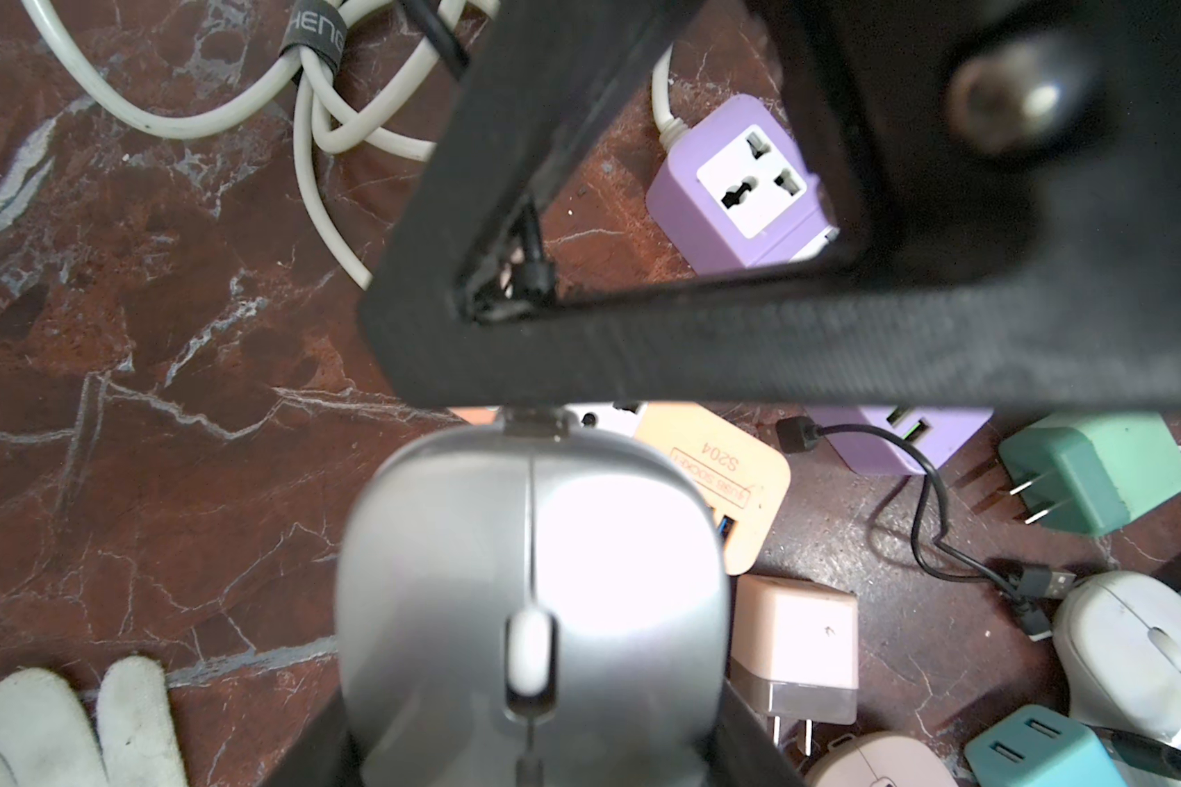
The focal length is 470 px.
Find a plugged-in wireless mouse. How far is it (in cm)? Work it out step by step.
Pixel: (531, 606)
Opposite edges: (336, 624), (727, 620)
Span in pixels = √((727 − 336)² + (624 − 620)²) = 391 px
Physical span ≈ 5.1 cm
Distance from the camera = focal length × physical span / span in pixels = 470 × 5.1 / 391 = 6.1 cm
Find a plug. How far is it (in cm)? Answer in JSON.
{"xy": [734, 203], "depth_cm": 19.3}
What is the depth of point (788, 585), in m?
0.187
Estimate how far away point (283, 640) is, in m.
0.197
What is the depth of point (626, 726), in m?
0.062
